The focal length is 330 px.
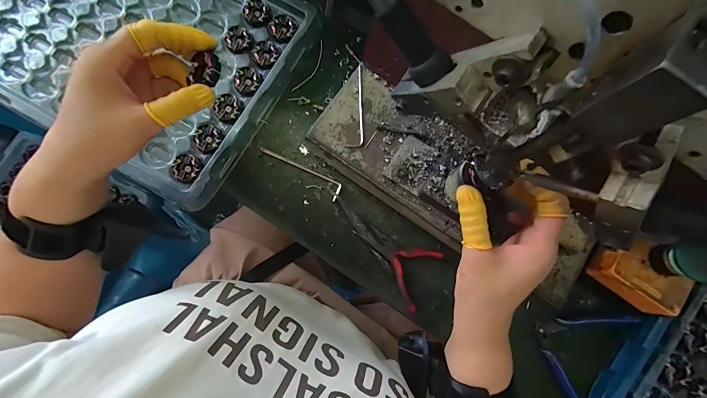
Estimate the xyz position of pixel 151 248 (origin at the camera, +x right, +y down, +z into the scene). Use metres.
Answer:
(-0.427, 0.104, 0.707)

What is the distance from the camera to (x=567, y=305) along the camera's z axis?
36.2cm

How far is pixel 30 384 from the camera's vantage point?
0.564 feet

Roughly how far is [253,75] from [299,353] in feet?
0.971

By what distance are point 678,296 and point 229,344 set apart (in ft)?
1.286

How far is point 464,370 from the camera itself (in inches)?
10.85

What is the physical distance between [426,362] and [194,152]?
1.040 feet

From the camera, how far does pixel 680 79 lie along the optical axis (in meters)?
0.099

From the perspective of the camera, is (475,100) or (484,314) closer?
(475,100)

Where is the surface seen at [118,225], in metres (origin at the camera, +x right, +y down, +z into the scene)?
(-0.193, 0.022, 0.274)

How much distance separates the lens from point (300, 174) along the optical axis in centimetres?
37.7

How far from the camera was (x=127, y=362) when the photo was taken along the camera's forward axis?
0.196 m

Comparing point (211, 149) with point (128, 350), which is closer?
point (128, 350)

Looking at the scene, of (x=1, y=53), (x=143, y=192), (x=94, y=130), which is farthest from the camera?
(x=143, y=192)

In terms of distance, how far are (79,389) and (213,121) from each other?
0.885 ft

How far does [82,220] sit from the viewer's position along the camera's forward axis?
27.0 cm

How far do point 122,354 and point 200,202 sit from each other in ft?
0.608

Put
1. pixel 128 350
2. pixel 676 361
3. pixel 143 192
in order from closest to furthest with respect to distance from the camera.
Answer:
pixel 128 350 → pixel 676 361 → pixel 143 192

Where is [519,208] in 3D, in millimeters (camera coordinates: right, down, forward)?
(150, 9, 301)

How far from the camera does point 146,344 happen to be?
209 millimetres

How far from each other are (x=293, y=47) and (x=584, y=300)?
1.404 feet

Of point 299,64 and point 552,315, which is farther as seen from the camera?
point 299,64

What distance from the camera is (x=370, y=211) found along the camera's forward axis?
14.77 inches
